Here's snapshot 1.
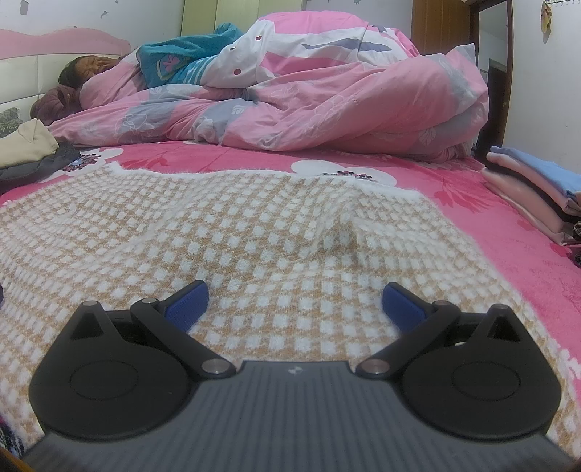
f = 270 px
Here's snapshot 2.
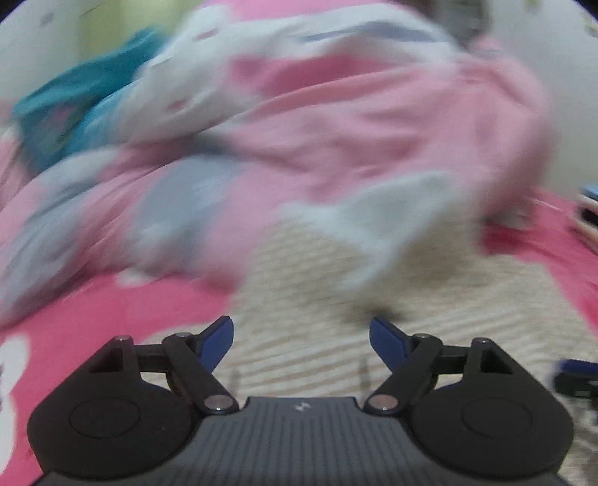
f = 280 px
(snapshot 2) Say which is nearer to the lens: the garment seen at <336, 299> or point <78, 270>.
the garment seen at <336, 299>
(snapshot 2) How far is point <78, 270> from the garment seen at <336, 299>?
353 millimetres
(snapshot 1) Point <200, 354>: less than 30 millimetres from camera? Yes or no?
no
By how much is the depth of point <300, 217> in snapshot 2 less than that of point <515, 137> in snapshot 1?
1118 millimetres
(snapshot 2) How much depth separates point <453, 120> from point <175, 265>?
56 millimetres
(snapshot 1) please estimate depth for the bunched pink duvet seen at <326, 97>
553 millimetres
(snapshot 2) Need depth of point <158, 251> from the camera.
304 millimetres
